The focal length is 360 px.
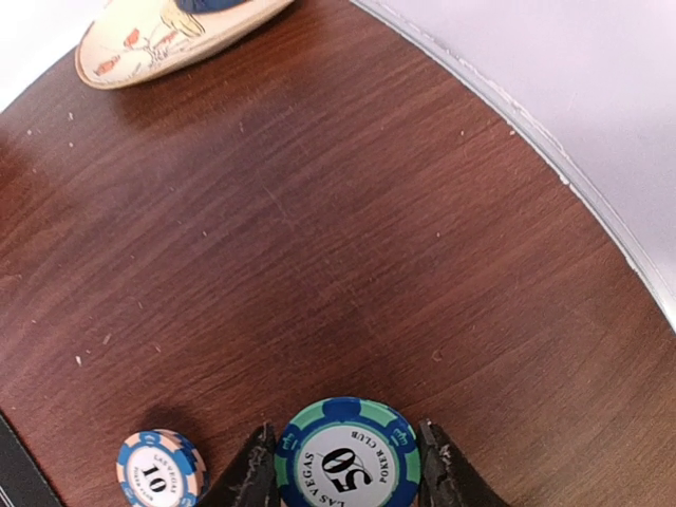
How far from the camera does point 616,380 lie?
0.374ft

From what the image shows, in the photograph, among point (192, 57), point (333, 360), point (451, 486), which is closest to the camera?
point (451, 486)

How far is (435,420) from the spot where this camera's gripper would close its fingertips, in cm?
4.4

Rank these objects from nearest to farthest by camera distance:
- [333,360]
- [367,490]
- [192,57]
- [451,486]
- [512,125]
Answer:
[451,486]
[367,490]
[333,360]
[512,125]
[192,57]

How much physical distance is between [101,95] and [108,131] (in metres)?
0.05

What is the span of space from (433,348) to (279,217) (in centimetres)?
8.5

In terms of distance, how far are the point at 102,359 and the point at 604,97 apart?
0.972 ft

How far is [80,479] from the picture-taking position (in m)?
0.12

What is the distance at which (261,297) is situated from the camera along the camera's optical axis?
0.14 metres

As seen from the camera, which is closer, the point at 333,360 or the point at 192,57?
the point at 333,360

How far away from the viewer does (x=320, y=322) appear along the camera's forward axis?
0.451 feet

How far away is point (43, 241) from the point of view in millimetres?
169

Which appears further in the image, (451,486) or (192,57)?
(192,57)

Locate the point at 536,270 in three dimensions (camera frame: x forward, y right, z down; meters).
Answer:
(0.135, 0.080, 0.008)

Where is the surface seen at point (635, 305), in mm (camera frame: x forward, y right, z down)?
(123, 132, 25)

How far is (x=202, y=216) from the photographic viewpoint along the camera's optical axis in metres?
0.16

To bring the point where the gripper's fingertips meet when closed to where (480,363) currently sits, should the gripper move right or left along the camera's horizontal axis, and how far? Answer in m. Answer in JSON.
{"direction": "right", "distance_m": 0.050}

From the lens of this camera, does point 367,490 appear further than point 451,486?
Yes

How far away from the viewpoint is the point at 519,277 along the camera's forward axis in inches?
5.31

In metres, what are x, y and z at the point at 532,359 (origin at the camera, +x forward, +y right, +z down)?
(0.123, 0.074, 0.043)

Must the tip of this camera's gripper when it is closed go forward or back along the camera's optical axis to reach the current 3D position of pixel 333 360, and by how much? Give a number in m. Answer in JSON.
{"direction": "forward", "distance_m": 0.040}

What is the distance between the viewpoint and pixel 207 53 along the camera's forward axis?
188mm

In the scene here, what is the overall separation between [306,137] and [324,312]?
0.09 meters

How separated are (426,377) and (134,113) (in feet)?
0.74

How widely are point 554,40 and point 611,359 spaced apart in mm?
173

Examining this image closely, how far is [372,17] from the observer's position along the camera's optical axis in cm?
20.2

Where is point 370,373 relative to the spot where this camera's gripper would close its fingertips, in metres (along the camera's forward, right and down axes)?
(0.037, 0.008, -0.009)
